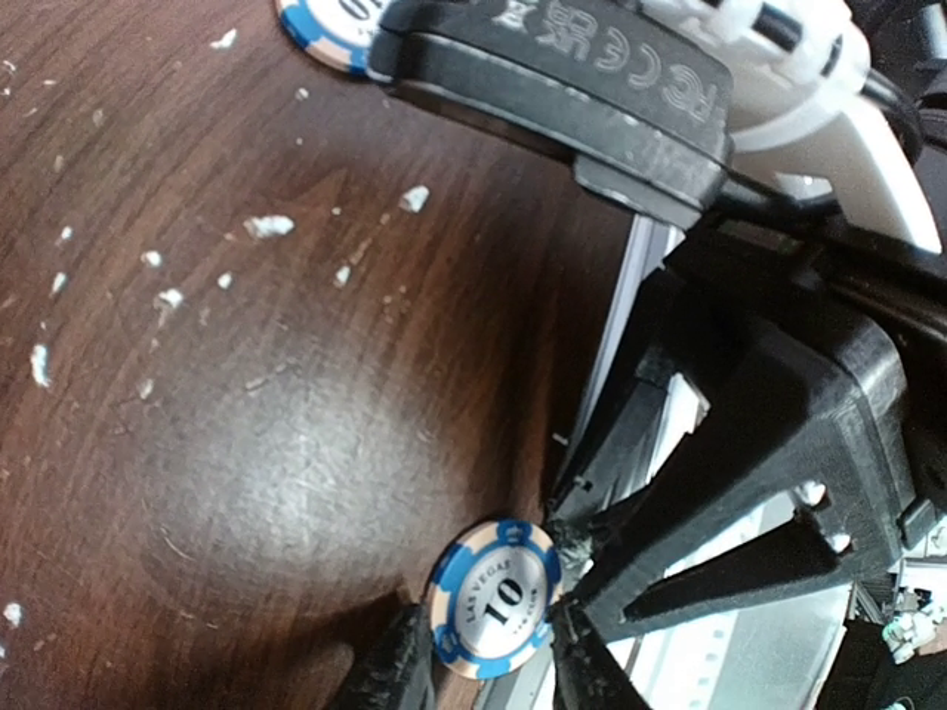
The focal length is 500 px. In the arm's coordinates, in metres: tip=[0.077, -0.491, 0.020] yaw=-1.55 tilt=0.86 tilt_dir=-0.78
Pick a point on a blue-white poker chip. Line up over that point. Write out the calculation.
Blue-white poker chip: pixel (497, 577)
Spot straight below the gripper: (464, 614)
Gap right in the picture: about 0.009 m
Gap up in the picture: about 0.008 m
Picture right, in the arm's axes = (cos(yaw), sin(yaw)) = (cos(-1.55), sin(-1.55)) = (0.021, -1.000)
Picture up, in the arm's axes = (-sin(yaw), cos(yaw)) = (1.000, 0.021)
Move = gap right * picture right + gap up * picture up = 0.009 * (0.021, -1.000) + 0.008 * (1.000, 0.021) = (0.008, -0.009) m
Goal = tip + move = (0.077, -0.491) + (0.008, -0.009) = (0.085, -0.500) m
Distance to move = sqrt(0.008^2 + (-0.009)^2) = 0.012 m
Lined up before moving (within 0.02 m)? 0.012 < 0.02, so yes
